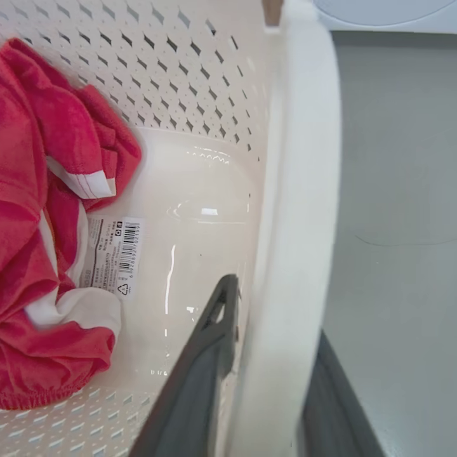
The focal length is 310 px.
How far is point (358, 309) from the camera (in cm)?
19.3
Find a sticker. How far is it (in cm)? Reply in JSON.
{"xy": [113, 256], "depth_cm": 20.6}
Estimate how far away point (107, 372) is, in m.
0.189
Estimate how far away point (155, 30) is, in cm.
13.1
